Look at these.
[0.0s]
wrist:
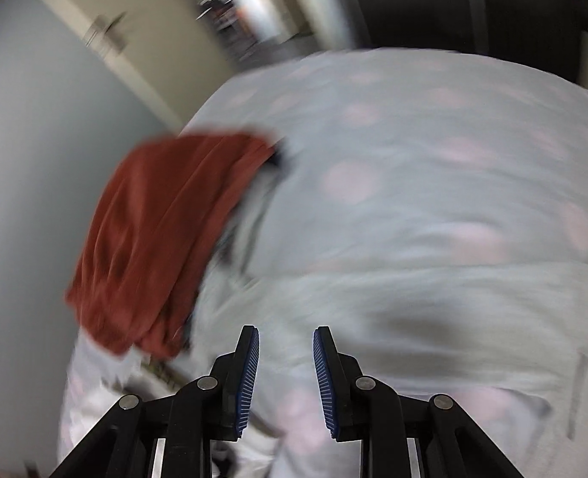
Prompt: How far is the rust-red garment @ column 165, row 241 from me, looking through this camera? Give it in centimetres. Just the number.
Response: 25.0

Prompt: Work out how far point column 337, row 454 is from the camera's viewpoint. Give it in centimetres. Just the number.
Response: 18.3

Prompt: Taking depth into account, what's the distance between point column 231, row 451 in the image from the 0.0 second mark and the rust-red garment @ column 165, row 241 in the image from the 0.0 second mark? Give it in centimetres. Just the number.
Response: 22.7

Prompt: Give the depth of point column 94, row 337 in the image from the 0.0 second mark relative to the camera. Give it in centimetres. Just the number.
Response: 20.2

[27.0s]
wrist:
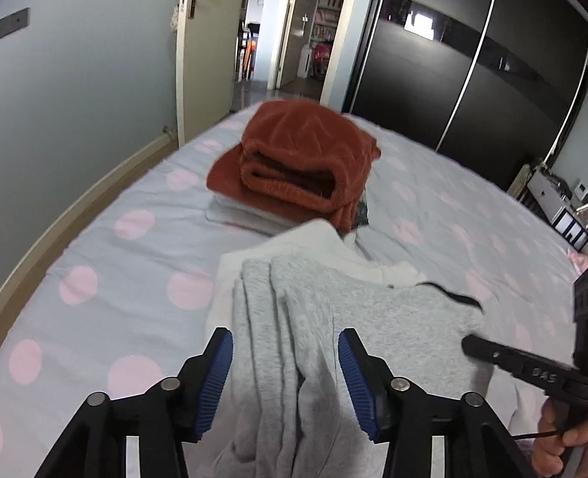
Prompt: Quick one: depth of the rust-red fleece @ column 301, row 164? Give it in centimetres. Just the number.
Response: 32.6

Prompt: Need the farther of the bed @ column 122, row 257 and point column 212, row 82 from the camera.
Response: point column 212, row 82

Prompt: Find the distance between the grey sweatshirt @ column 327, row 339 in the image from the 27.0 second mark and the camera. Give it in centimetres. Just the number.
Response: 15.9

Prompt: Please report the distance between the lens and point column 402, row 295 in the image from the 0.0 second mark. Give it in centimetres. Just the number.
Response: 23.8

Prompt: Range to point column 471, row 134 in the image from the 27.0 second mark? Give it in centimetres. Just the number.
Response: 149.2

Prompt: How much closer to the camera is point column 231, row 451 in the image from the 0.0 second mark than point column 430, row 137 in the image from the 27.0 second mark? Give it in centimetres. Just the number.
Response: 145.6

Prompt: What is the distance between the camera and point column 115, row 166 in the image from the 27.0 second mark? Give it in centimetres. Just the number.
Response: 105.8

